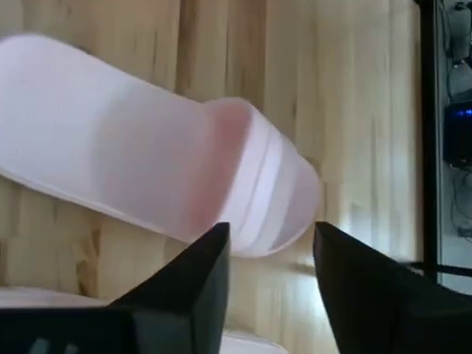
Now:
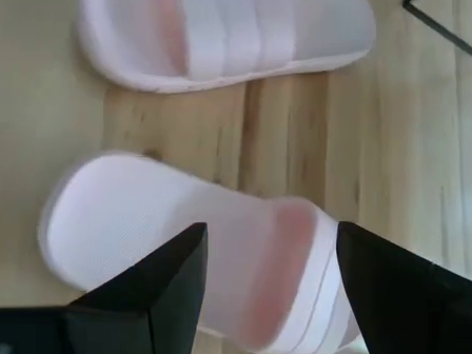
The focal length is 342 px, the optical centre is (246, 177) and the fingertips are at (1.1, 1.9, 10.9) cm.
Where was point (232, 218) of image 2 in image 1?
[168, 119]
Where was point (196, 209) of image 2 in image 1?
[131, 105]
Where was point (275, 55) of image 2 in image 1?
out of view
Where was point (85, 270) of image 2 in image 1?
[9, 155]
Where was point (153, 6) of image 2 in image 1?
out of view
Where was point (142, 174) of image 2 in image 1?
[70, 62]
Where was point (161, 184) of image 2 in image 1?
[92, 76]
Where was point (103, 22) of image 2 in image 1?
out of view
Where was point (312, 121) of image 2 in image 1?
[250, 36]
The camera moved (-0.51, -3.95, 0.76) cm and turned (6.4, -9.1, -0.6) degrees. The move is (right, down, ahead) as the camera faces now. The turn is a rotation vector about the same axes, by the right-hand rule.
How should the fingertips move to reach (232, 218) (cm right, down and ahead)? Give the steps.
Match in image 1: (168, 119)
Lens distortion: small
Corrected for the turn = (168, 119) rotated by (-6.4, 9.1, 0.6) degrees = (225, 158)
Shift in y = 158 - 218 = -60 px
Pixels from centre = 158 - 177 = -19 px
Depth = (focal length * move down - pixels from centre * move ahead) / shift = (342 * (-3.95) - (-19) * 0.76) / (-60) = (-1350.9 - (-14.44)) / (-60) = -1336.46 / (-60) = 22.3 cm
Right of the camera = (x - centre x) * depth / focal length = (232 - 246) * 22.3 / 342 = -0.9 cm
Down from the camera = (y - centre y) * depth / focal length = (218 - 177) * 22.3 / 342 = 2.7 cm
Offset = (right, down, depth) - fingertips = (-0.9, 2.7, 22.3) - (1.1, 1.9, 10.9) = (-2.0, 0.8, 11.4) cm
Between the fingers? no
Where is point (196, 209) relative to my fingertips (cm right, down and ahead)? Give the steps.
Match in image 1: (131, 105)
Lens distortion: small
Corrected for the turn = (131, 105) rotated by (-6.4, 9.1, 0.6) degrees = (191, 145)
Shift in y = 145 - 209 = -64 px
Pixels from centre = 145 - 177 = -32 px
Depth = (focal length * move down - pixels from centre * move ahead) / shift = (342 * (-3.95) - (-32) * 0.76) / (-64) = (-1350.9 - (-24.32)) / (-64) = -1326.58 / (-64) = 20.7 cm
Right of the camera = (x - centre x) * depth / focal length = (196 - 246) * 20.7 / 342 = -3.0 cm
Down from the camera = (y - centre y) * depth / focal length = (209 - 177) * 20.7 / 342 = 1.9 cm
Offset = (right, down, depth) - fingertips = (-3.0, 1.9, 20.7) - (1.1, 1.9, 10.9) = (-4.1, 0.0, 9.8) cm
Between the fingers? no
